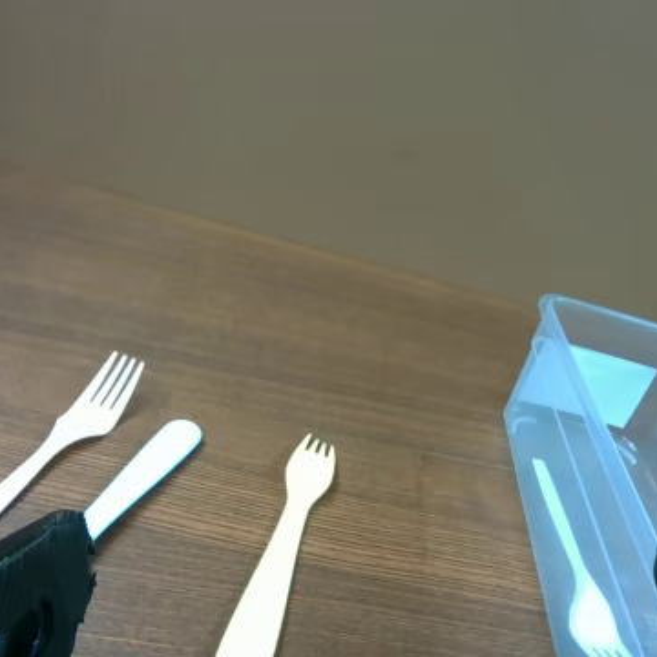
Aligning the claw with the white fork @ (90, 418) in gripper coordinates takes 15.9 cm left and 11.7 cm down.
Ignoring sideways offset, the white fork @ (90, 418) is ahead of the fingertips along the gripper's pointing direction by 20.3 cm.
